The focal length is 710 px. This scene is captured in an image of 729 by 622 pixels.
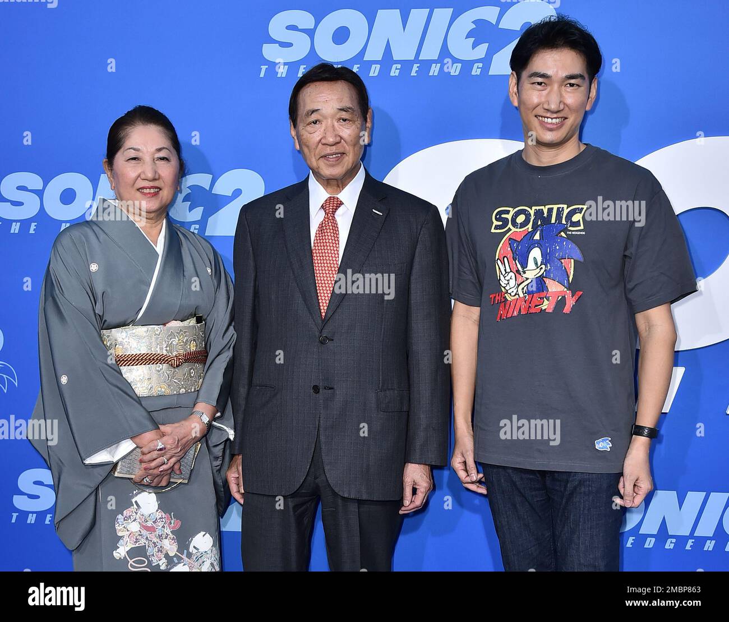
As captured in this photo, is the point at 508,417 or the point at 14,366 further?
the point at 14,366

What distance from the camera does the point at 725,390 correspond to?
2.98 meters

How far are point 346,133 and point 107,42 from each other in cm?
136

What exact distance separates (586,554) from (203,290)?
1712 millimetres

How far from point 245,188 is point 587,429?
70.1 inches

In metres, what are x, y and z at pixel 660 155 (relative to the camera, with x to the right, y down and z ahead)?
(1.24, -0.65, 2.97)

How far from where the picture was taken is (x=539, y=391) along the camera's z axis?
246cm

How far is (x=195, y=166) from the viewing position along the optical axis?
3195 millimetres

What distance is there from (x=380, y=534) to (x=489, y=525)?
0.72 m

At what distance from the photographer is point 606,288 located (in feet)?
7.97

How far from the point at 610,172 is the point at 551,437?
948 mm

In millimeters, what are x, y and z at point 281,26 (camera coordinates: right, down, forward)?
(-365, -1256, 3131)

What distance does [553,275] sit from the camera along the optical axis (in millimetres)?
2471

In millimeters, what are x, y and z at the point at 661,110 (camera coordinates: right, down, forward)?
(1245, -838, 2973)

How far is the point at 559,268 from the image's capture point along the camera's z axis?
2.47m

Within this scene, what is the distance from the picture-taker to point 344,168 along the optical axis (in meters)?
2.64

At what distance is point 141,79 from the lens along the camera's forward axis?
10.5 feet

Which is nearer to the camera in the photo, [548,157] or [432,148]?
[548,157]

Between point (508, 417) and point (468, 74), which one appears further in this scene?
point (468, 74)

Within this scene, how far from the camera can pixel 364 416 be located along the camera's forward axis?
2.55m

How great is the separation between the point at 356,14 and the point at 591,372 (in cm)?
184
